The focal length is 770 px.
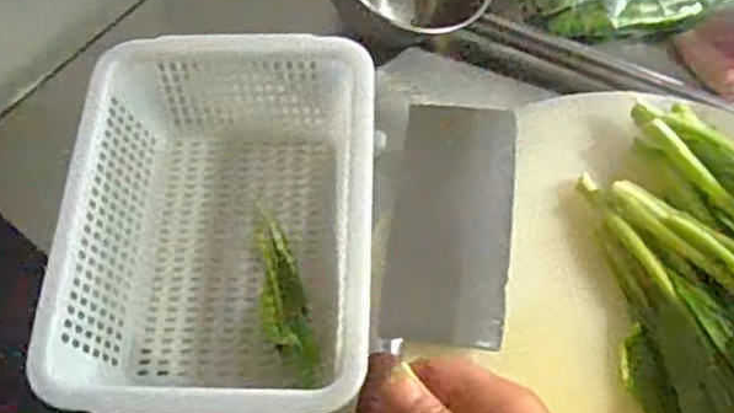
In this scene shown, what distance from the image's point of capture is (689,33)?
715mm

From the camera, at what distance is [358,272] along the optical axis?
528mm

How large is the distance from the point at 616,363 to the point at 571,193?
0.128m

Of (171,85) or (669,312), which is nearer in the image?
(669,312)

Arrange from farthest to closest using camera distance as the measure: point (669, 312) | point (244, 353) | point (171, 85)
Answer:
point (171, 85), point (244, 353), point (669, 312)

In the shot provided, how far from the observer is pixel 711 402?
49.2 cm

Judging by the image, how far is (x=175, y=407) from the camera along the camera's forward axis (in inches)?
19.40

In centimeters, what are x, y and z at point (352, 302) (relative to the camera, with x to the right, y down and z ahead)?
(-1.0, 6.6, 52.2)

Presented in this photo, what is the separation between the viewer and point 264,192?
0.651m

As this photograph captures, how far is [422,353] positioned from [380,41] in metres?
0.335

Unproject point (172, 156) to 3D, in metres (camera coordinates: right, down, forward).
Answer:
(-0.173, -0.044, 0.674)

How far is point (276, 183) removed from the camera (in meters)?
0.655

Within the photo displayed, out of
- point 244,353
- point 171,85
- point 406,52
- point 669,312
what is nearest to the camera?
point 669,312

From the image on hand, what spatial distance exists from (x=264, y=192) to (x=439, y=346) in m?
0.215

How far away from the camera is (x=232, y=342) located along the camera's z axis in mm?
591

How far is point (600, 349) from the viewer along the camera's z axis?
534 mm

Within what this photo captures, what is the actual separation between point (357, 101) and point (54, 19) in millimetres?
387

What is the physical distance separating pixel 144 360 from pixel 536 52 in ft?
1.397

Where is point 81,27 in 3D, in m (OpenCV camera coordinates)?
(-0.302, -0.190, 0.799)

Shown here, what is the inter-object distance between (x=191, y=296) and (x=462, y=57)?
0.340m

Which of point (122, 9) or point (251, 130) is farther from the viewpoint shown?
point (122, 9)

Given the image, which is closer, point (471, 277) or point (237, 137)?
point (471, 277)

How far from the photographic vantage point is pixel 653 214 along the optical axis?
542mm
